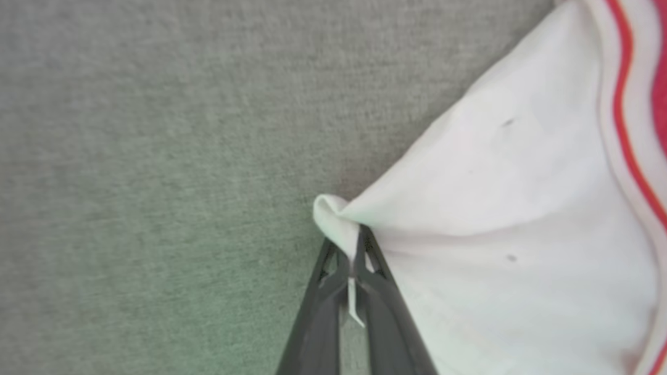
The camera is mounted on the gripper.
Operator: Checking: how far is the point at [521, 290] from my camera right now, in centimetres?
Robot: 10.3
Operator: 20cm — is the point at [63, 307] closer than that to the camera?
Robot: yes
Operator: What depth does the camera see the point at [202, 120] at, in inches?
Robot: 3.6
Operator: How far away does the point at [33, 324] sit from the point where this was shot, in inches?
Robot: 4.0
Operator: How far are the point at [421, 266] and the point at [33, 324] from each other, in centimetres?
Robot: 13.2
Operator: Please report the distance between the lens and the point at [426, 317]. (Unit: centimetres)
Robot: 10.4
